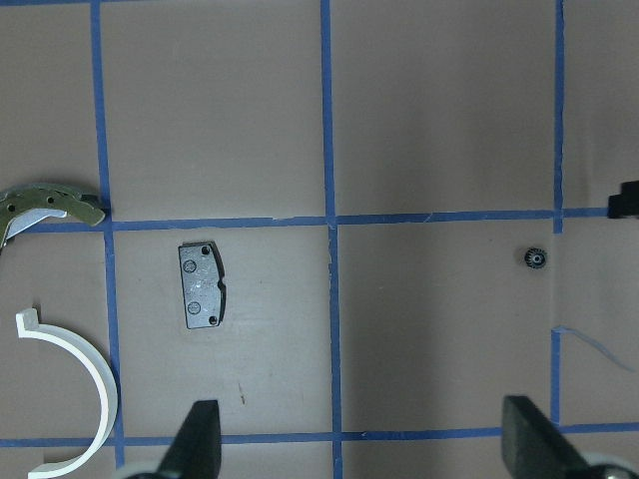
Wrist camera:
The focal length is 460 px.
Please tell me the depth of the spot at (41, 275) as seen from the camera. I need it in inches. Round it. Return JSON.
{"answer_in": 20}
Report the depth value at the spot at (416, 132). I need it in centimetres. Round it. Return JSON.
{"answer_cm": 49}
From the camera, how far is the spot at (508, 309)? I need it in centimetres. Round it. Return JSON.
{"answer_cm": 50}
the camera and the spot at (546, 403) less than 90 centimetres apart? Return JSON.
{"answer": true}
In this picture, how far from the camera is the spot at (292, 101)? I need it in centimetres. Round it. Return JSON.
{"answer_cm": 49}
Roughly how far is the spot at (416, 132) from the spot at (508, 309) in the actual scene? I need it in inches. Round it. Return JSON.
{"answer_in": 9}
